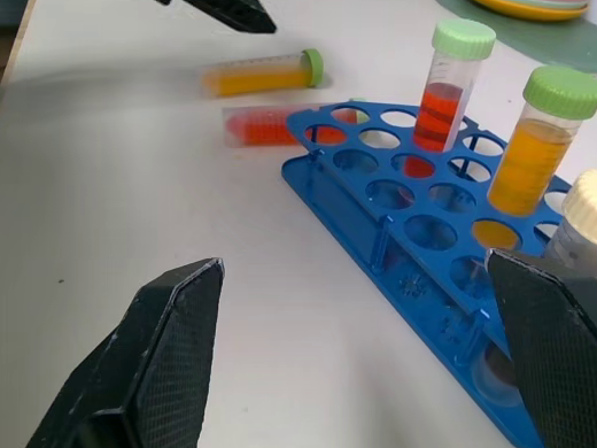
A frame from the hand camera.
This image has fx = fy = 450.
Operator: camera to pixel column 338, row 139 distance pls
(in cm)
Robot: It's 31.2 centimeters away.
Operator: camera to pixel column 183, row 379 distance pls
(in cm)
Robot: It's 7.4 centimeters away.
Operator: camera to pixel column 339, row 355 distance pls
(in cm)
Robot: It's 22.6 centimeters away.
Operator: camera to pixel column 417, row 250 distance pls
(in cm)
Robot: It's 22.3 centimeters away.
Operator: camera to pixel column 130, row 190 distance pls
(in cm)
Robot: It's 31.2 centimeters away.
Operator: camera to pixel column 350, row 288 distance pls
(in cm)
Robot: It's 26.2 centimeters away.
